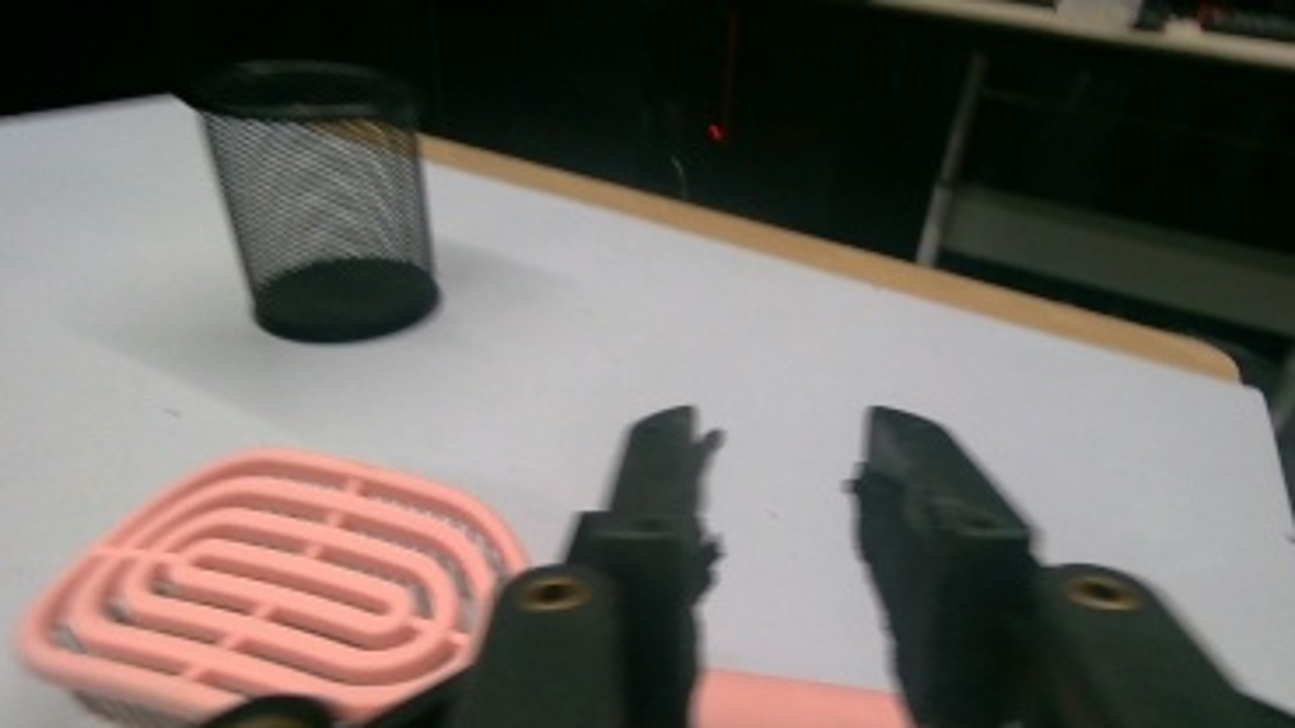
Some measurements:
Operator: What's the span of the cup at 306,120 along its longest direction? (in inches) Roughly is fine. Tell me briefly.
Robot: Best guess, 5 inches.
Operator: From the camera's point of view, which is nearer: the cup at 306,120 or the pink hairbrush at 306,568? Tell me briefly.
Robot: The pink hairbrush is nearer the lens.
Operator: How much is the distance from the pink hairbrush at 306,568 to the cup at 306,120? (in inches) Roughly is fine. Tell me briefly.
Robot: Just about 7 inches.
